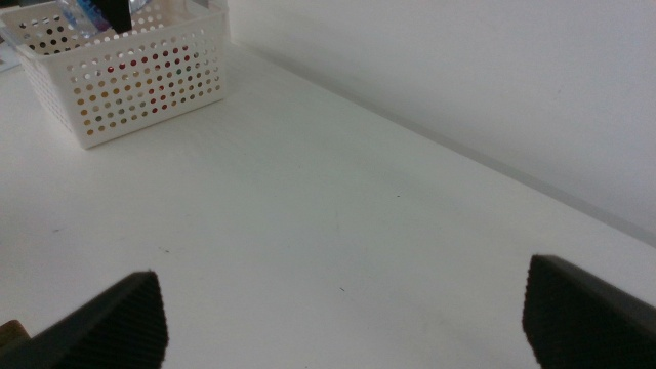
Operator: the depth at the dustbin at <145, 76>? In inches, please. A rough figure will do. Return JSON.
Robot: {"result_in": 25}
Operator: Based on this photo, what's the distance between the spot at <498, 152> and the dustbin at <145, 76>? In inches, please. A rough figure will do. Return JSON.
Robot: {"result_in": 20}
Operator: What distance is the spot at <249, 240> from the camera at? In inches, please. A rough figure will do. Return JSON.
Robot: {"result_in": 21}
Operator: Give the 3D distance separating the spot at <333, 185> and the spot at <600, 172>. In inches, please. A rough figure will do. Return JSON.
Robot: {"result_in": 14}
